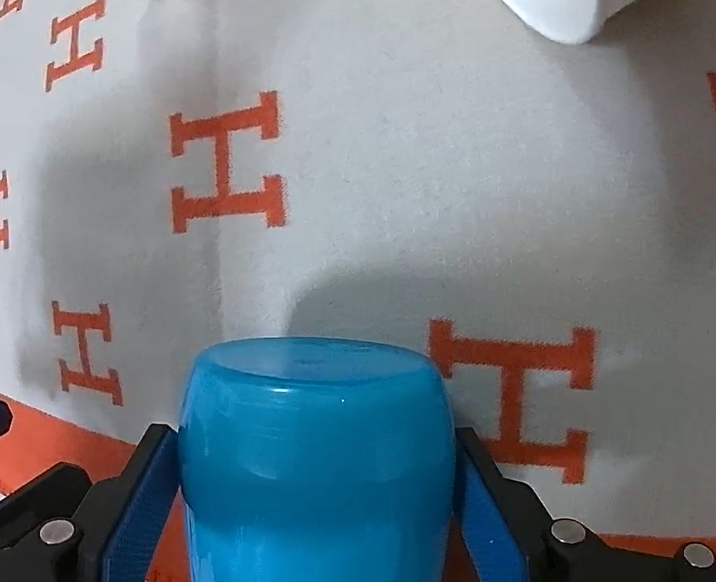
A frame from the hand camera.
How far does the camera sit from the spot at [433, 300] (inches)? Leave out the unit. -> 5.1
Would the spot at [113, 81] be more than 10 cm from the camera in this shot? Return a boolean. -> true
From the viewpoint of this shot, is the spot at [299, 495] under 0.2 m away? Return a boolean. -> true
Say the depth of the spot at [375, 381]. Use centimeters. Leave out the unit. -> 9.6
